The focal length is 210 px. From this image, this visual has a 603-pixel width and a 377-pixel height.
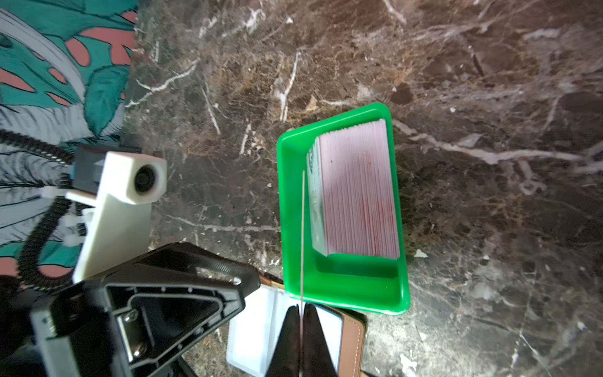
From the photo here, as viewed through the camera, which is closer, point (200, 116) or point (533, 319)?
point (533, 319)

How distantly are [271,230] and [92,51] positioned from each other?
1.937ft

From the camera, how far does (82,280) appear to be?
137 millimetres

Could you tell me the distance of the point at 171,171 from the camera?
14.43 inches

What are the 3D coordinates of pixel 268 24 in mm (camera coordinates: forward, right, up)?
(258, -38, 196)

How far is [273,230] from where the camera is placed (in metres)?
0.240

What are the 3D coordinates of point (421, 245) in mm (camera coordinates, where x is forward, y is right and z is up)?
(161, 94, -35)

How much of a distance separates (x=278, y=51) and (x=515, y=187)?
25.1 centimetres

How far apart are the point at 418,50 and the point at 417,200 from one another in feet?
0.368

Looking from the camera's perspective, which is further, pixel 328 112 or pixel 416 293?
pixel 328 112

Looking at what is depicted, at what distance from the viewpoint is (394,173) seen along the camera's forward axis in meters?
0.137

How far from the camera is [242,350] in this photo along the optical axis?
0.801 feet

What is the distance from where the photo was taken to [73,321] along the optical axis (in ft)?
0.395

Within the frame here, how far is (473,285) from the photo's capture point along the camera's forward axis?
0.144m

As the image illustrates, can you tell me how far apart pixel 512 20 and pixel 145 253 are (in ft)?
1.037

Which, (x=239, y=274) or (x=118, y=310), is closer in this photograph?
(x=118, y=310)

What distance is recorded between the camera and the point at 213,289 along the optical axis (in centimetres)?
13.2

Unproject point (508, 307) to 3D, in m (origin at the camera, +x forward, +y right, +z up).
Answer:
(0.134, 0.134, -0.066)

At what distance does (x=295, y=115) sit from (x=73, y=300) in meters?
0.217

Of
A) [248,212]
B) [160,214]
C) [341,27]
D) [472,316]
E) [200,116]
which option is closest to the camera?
[472,316]

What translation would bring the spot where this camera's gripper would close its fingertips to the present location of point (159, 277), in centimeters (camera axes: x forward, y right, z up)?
(4.0, -8.8, 0.2)

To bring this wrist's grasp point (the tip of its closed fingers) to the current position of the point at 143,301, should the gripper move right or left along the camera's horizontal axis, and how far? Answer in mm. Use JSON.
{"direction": "left", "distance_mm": 95}

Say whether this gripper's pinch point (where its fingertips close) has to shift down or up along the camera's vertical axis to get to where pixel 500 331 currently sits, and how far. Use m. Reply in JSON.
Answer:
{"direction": "down", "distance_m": 0.031}

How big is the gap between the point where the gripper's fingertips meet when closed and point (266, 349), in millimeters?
177

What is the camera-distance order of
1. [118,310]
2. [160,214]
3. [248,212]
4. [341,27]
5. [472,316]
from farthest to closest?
[160,214]
[248,212]
[341,27]
[472,316]
[118,310]

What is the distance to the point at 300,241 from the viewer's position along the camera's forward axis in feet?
0.631

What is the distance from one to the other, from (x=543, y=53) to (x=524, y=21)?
0.93 inches
